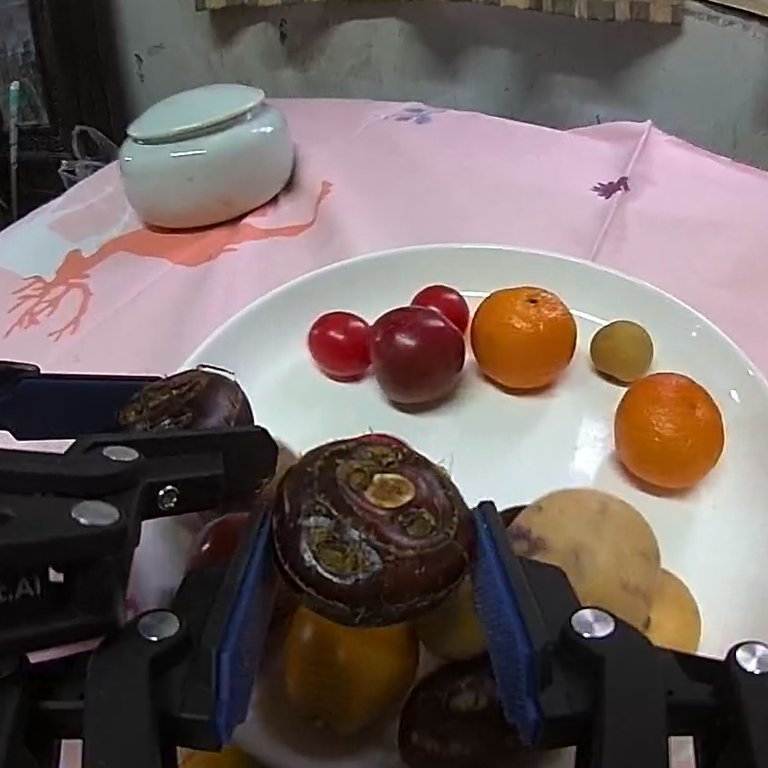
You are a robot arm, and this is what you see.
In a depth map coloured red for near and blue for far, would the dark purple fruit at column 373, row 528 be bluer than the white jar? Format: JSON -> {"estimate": "no"}
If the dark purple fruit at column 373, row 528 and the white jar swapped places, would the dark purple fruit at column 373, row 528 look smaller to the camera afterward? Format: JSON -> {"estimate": "yes"}
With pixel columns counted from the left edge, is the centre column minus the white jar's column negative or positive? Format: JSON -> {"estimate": "positive"}
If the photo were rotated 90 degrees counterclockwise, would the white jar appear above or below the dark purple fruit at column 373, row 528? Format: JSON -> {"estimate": "below"}
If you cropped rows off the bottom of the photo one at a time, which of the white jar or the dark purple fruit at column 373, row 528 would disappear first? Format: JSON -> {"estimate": "the dark purple fruit"}
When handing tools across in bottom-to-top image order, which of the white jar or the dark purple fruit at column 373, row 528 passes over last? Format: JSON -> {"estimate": "the white jar"}
